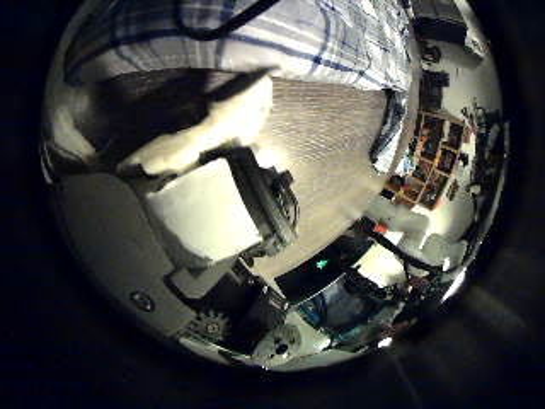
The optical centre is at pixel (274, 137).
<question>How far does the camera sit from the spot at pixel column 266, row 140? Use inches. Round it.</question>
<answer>~3 inches</answer>
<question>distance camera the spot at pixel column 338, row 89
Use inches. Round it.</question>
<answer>~3 inches</answer>
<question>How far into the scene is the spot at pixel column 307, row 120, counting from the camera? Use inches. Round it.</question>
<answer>~3 inches</answer>
